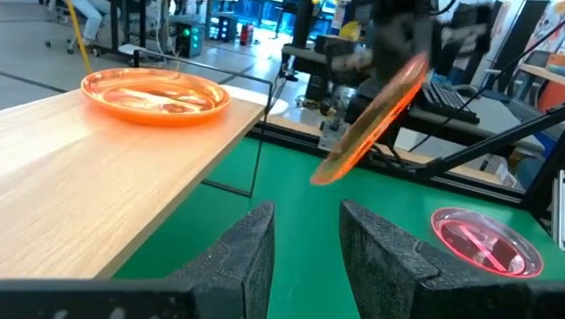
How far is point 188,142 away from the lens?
0.300 metres

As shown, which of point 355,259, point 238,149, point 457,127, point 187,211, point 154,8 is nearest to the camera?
point 355,259

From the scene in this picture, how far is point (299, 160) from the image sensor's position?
64.5cm

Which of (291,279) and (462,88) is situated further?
(462,88)

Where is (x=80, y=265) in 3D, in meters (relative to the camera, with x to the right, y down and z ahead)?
(-0.103, 0.054, 0.161)

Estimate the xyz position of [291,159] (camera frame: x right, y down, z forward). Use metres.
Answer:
(0.018, 0.000, 0.642)

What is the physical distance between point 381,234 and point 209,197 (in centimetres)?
42.6

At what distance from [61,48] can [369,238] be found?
4.447 meters

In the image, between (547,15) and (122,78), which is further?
(547,15)

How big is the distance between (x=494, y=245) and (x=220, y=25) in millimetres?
4723

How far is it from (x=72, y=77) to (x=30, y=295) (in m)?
3.505

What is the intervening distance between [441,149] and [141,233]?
91.5cm

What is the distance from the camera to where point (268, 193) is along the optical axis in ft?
1.706

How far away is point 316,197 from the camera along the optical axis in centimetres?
53.5

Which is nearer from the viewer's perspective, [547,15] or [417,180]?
[417,180]

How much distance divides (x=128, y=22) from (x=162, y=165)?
4003mm

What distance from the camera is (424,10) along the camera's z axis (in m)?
0.373

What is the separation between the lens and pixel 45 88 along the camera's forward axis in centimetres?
258.5

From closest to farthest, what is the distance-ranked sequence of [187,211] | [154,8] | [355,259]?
[355,259] < [187,211] < [154,8]

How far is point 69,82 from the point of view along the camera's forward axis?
2.787 meters

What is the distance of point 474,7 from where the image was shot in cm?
36.5

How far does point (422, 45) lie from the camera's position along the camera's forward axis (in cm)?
37.4

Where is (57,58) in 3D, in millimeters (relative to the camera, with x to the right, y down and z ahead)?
(-2308, -1033, 3273)
